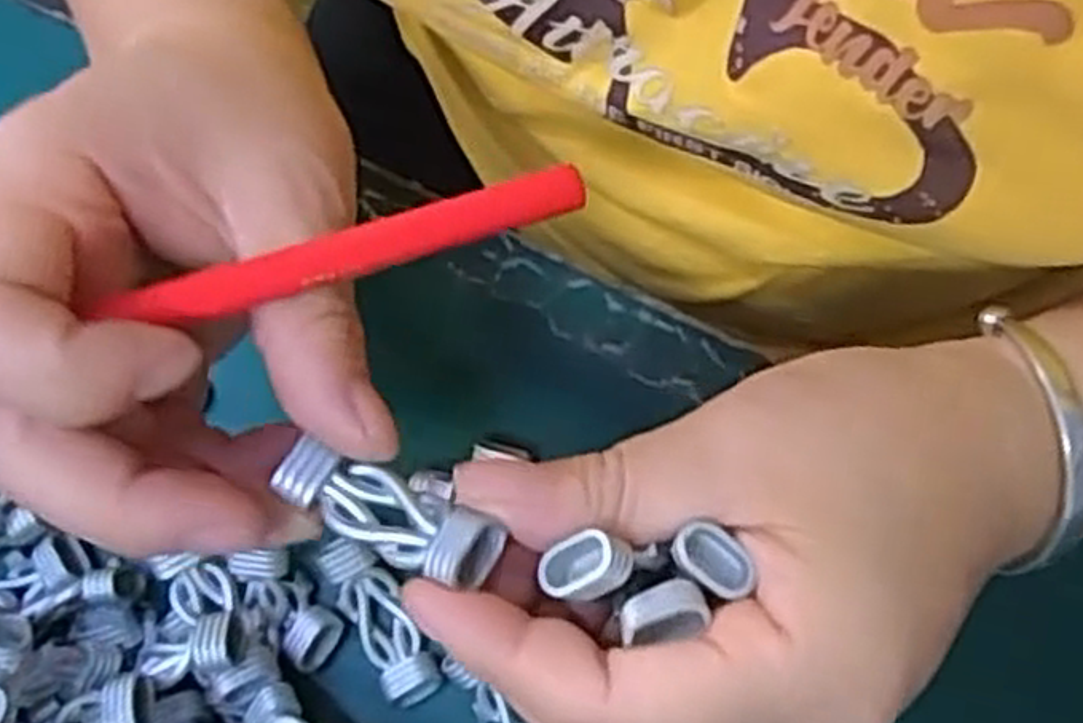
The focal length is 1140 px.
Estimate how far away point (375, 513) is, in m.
0.205
